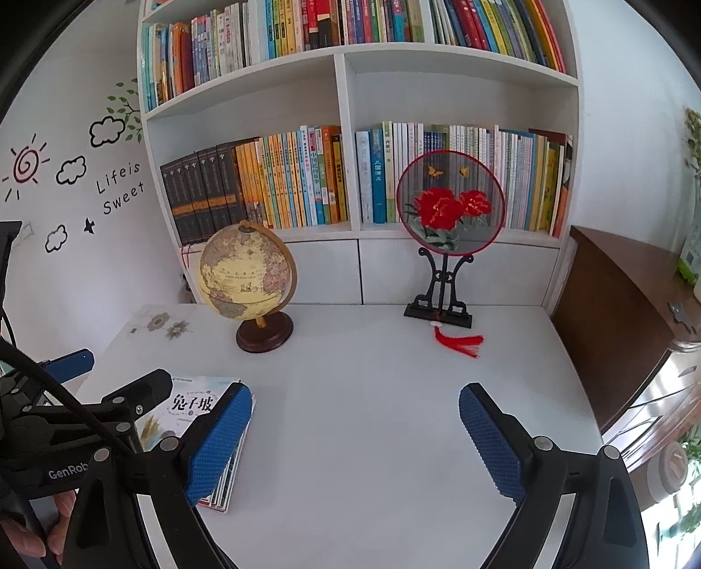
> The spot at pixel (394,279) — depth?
Around 24.8 inches.
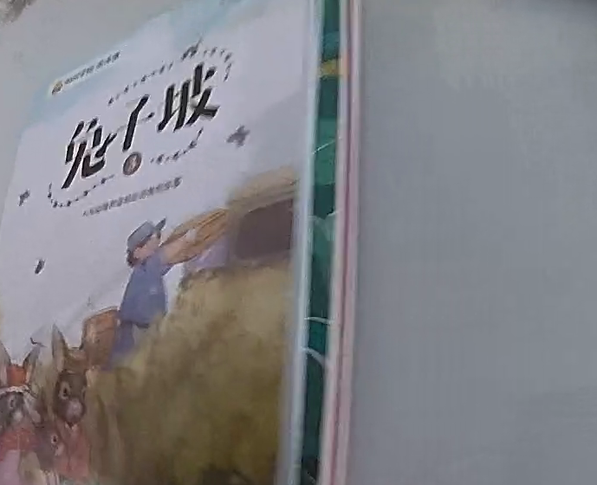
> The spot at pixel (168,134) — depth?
Around 7.6 inches.
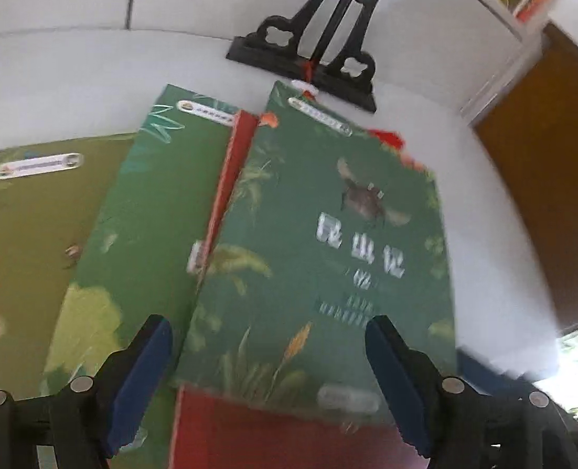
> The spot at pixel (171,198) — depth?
Around 6.2 inches.
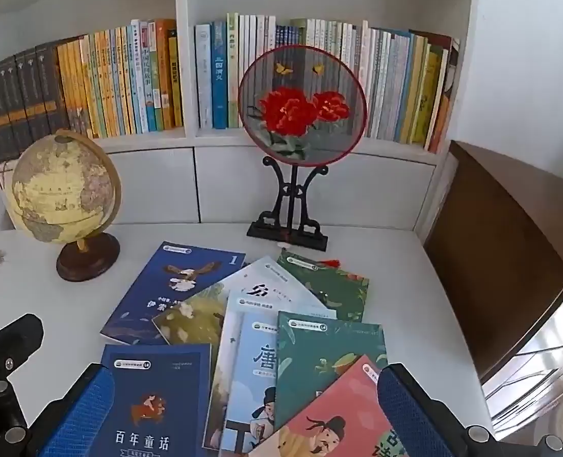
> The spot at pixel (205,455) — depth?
Around 10.9 inches.
